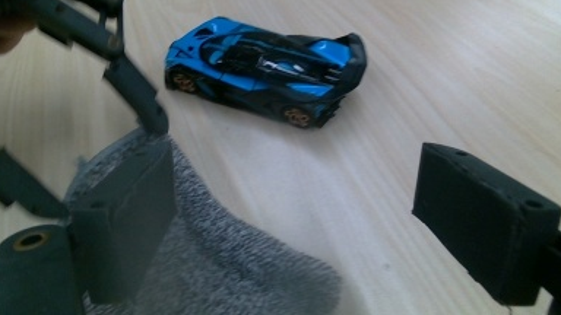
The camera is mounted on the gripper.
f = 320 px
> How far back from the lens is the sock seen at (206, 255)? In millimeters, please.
Close to 146 mm.
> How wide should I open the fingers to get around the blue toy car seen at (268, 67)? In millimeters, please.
About 60 mm, judging by the image.
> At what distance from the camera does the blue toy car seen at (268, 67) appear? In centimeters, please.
Estimated at 21.0 cm.
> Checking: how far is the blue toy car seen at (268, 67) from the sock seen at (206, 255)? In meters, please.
approx 0.123 m
